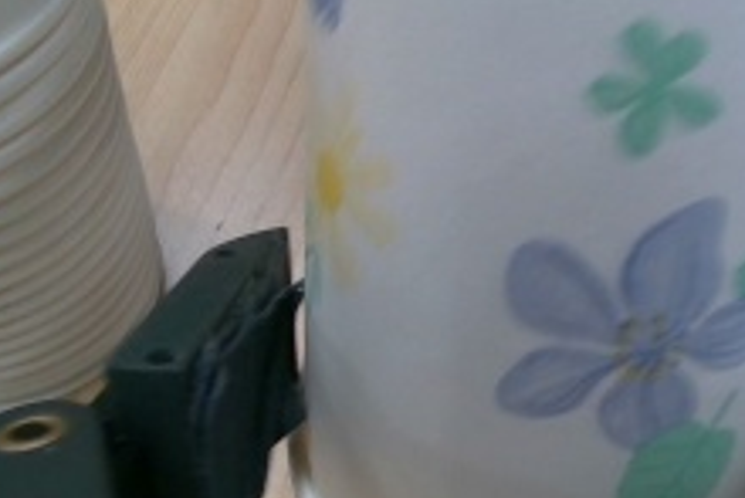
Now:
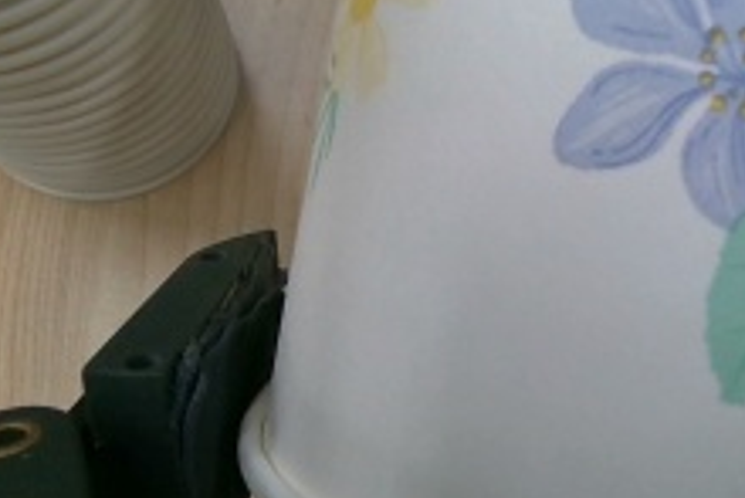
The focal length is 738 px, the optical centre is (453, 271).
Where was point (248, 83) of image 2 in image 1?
hidden
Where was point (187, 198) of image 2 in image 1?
hidden
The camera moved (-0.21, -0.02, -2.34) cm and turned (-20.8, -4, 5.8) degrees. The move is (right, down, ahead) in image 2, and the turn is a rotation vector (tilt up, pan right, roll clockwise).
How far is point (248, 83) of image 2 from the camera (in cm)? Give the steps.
Same point in image 1: hidden, so can't triangulate
Depth by eye: about 20.4 cm
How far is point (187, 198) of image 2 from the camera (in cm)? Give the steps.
Same point in image 1: hidden, so can't triangulate
Depth by eye: about 19.5 cm
